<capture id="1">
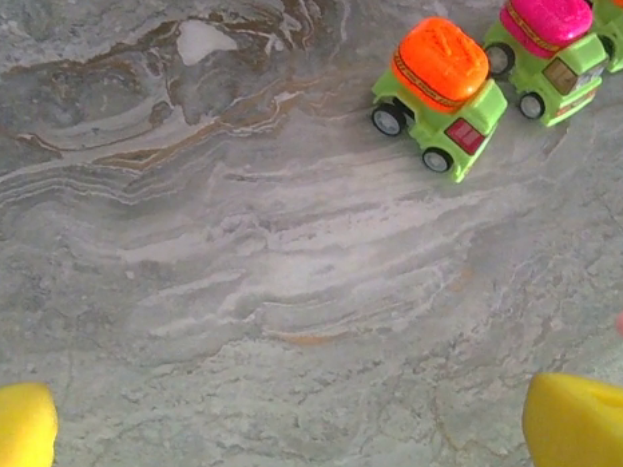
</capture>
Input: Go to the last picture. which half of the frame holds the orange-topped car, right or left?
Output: right
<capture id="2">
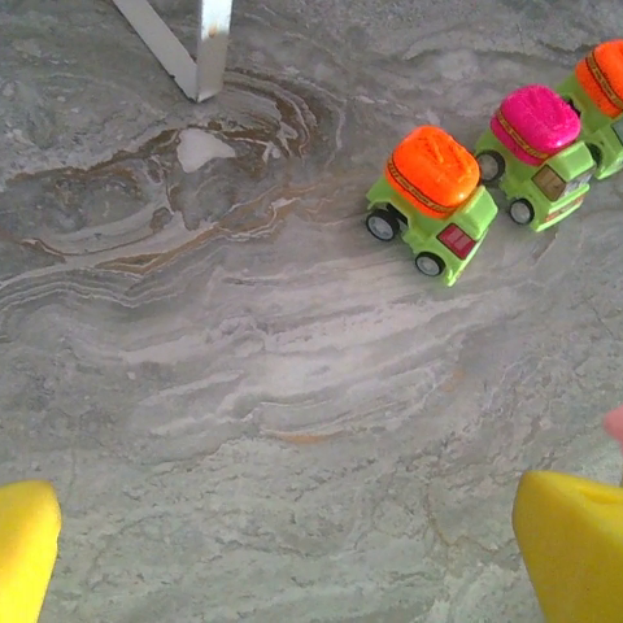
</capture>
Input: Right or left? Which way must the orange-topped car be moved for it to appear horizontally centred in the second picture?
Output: left
